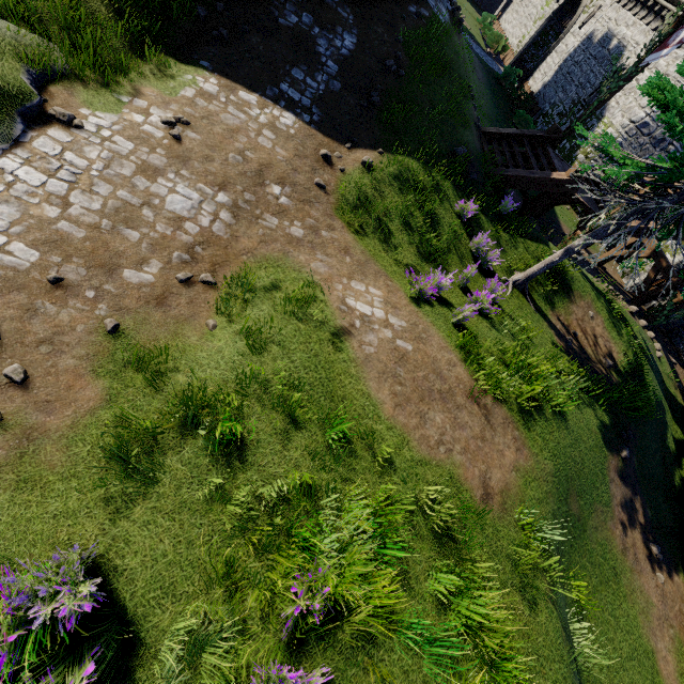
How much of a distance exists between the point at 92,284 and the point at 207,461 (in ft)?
9.96

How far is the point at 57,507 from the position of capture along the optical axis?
3.56m

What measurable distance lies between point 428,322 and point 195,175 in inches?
211

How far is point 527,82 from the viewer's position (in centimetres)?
2823

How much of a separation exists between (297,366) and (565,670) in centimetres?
573

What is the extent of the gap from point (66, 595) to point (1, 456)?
170cm

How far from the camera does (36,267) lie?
181 inches

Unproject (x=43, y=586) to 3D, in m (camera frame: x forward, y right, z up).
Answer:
(2.89, -2.52, -2.06)

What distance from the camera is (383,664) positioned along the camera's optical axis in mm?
3676

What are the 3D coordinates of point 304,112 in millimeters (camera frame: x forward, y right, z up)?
(8680, -963, 5818)

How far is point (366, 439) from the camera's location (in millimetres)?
5098

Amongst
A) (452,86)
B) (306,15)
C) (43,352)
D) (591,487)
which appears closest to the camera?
(43,352)

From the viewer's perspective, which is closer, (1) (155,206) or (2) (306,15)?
(1) (155,206)

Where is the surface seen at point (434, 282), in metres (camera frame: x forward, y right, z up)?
(7.47, 2.02, 1.30)

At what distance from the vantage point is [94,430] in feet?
13.4

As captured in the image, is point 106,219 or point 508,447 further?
point 508,447

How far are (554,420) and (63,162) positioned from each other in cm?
1021

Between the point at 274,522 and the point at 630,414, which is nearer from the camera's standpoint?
the point at 274,522

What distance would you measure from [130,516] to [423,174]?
9823 millimetres

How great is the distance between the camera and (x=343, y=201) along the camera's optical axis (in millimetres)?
8344

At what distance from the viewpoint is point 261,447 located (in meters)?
4.43

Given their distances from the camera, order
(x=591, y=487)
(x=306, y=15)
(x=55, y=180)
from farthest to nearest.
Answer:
(x=306, y=15), (x=591, y=487), (x=55, y=180)

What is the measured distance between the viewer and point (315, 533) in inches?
155
